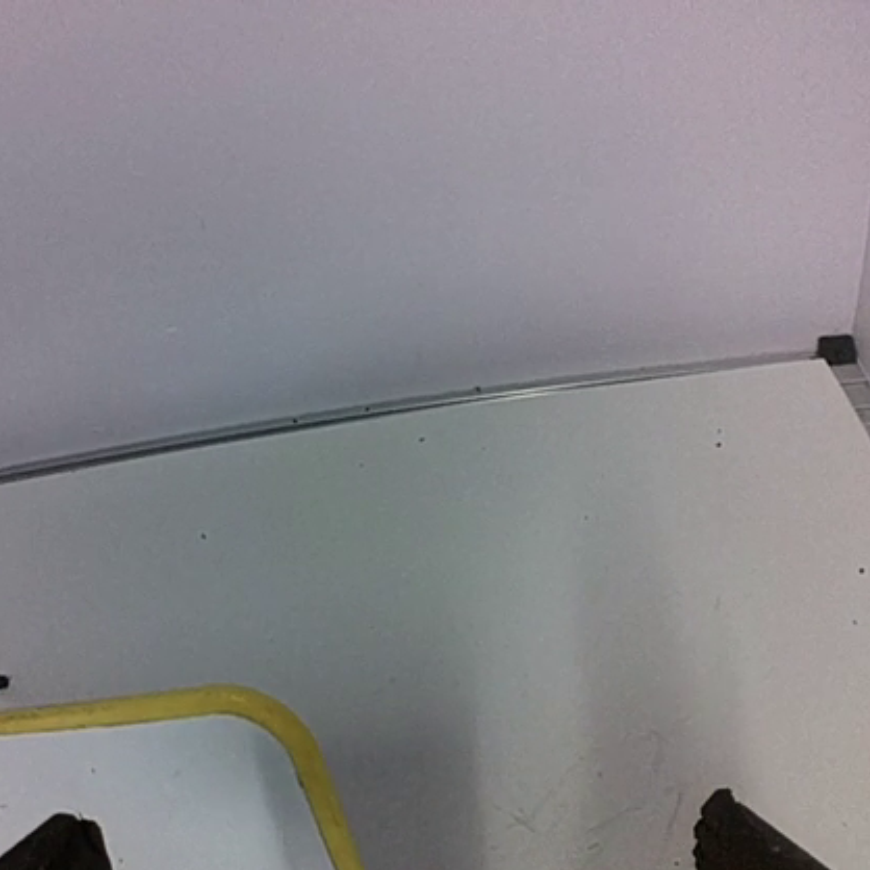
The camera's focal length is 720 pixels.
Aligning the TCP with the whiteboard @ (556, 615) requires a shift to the right.
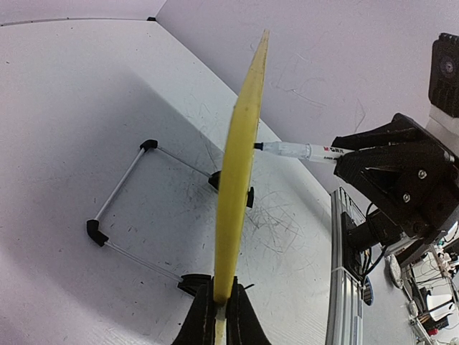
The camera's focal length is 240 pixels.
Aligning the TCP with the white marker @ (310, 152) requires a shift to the right.
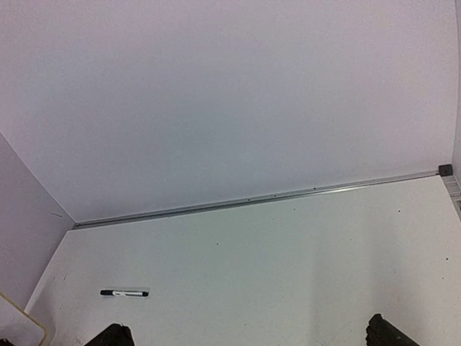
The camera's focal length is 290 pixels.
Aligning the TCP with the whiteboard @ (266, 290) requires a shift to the right.
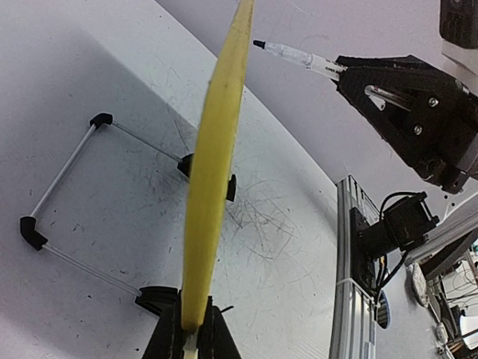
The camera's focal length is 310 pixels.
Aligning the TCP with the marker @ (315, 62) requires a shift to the right.
